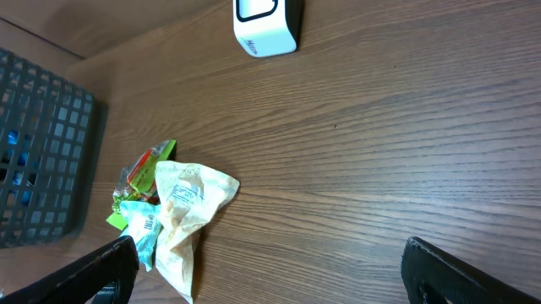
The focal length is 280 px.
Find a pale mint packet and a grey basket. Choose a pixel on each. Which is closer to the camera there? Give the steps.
Pale mint packet: pixel (139, 212), depth ≈ 43.0 cm
Grey basket: pixel (49, 122), depth ≈ 56.6 cm
Comparison: 43.0 < 56.6
Answer: pale mint packet
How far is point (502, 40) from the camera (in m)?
0.282
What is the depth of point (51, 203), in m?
0.558
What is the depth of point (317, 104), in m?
0.377
